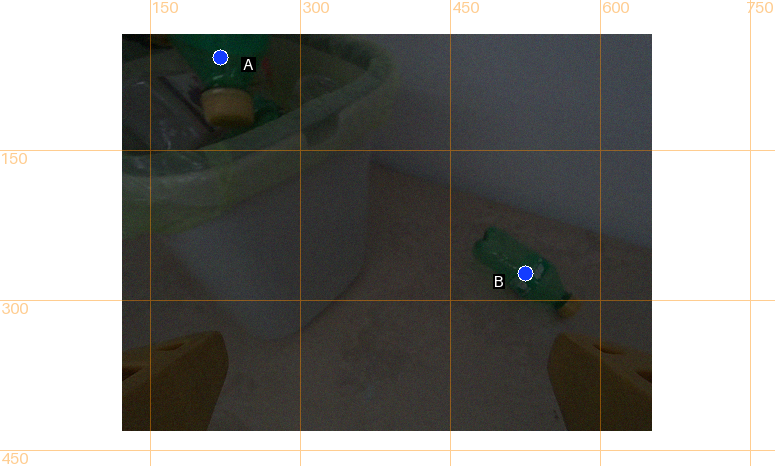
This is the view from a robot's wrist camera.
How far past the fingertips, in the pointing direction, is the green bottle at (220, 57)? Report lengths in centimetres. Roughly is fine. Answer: 18 cm
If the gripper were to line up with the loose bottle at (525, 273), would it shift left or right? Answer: right
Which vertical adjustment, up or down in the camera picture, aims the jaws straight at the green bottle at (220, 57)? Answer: up
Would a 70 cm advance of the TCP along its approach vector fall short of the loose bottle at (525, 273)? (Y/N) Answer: N
